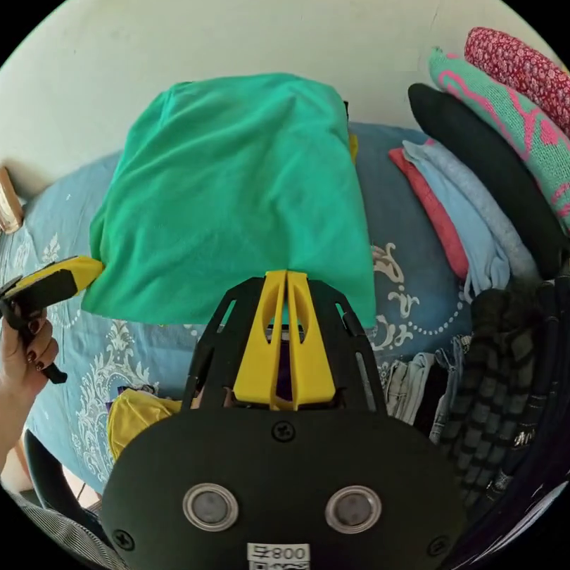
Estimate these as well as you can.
Input: Depth to the spot at pixel (376, 207), please. In metres, please. Answer in JSON.
Output: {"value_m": 0.330}
Input: What is the distance between the camera and the spot at pixel (400, 362)? In metres, please. Answer in JSON.
Output: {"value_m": 0.267}
Input: Tell me the distance from the camera to the spot at pixel (447, 232). In metres, please. Answer in JSON.
Output: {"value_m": 0.275}
Input: Tell me the distance from the camera to the spot at pixel (407, 229). In metres, please. Answer in JSON.
Output: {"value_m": 0.319}
Input: How much distance lies between the spot at pixel (193, 331) and the spot at pixel (376, 207), point to point? In metres, please. Answer in JSON.
Output: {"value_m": 0.387}
Input: Report the depth value at the spot at pixel (412, 222). In metres, please. Answer in JSON.
Output: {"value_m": 0.322}
Input: Is the camera closer to the spot at pixel (376, 169) than to the spot at pixel (193, 331)? Answer in JSON.
Output: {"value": false}
